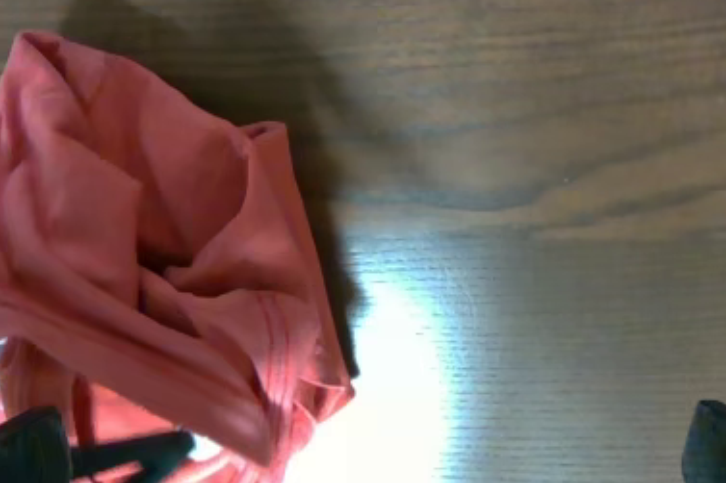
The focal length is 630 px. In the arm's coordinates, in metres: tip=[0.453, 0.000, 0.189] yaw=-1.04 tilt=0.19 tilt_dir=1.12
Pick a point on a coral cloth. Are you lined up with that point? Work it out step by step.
Coral cloth: pixel (191, 312)
Spot straight below the gripper: (420, 187)
Offset right in the picture: about -0.083 m
Offset up in the picture: about -0.037 m
Picture right, in the arm's axes = (cos(yaw), sin(yaw)) = (cos(-1.04), sin(-1.04)) = (0.506, -0.862)
Picture up, in the arm's axes = (-sin(yaw), cos(yaw)) = (0.862, 0.506)
Move = offset right * picture right + offset up * picture up = -0.083 * (0.506, -0.862) + (-0.037) * (0.862, 0.506) = (-0.074, 0.053) m
Goal = tip + move = (0.453, 0.000) + (-0.074, 0.053) = (0.379, 0.053) m
Length of the move = sqrt((-0.074)^2 + 0.053^2) = 0.091 m
Lined up (within 0.02 m)? 0.091 >= 0.02, so no
